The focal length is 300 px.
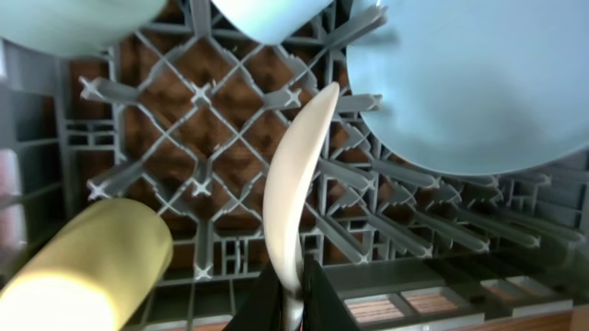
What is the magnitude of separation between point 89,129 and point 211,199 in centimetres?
10.6

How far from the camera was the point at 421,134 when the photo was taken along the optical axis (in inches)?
7.98

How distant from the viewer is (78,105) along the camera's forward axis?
22.5 centimetres

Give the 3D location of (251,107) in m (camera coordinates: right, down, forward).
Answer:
(-0.034, -0.049, 0.256)

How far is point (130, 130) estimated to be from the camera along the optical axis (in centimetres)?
23.6

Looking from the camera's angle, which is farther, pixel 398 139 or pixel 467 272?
pixel 467 272

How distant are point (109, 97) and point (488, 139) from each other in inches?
8.39

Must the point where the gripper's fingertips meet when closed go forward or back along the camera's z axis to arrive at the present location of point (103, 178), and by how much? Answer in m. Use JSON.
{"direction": "forward", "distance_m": 0.065}

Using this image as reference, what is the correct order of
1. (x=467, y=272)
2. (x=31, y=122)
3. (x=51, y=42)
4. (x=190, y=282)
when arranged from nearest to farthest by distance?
1. (x=51, y=42)
2. (x=31, y=122)
3. (x=190, y=282)
4. (x=467, y=272)

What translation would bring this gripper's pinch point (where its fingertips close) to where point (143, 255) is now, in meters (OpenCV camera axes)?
(-0.094, 0.023, 0.094)

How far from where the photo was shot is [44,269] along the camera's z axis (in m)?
0.146

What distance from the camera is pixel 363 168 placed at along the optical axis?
0.283 m

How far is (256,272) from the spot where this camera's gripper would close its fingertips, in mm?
188

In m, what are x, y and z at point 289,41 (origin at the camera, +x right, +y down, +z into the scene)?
(-0.002, -0.101, 0.245)

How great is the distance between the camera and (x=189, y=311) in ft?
0.731

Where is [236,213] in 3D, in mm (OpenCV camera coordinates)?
(-49, 44, 266)

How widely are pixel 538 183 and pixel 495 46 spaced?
0.713 feet

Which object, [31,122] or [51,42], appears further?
[31,122]

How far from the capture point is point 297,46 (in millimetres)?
253

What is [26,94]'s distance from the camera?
0.584ft

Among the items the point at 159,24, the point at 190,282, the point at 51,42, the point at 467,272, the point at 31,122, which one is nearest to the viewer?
the point at 51,42

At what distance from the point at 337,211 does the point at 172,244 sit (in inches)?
5.82

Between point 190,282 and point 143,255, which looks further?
point 190,282

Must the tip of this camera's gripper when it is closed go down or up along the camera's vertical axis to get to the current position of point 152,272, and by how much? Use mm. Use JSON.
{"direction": "down", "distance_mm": 37}

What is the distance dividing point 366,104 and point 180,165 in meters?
0.159

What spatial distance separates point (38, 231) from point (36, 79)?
98mm

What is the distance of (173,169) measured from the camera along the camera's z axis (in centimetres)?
25.1
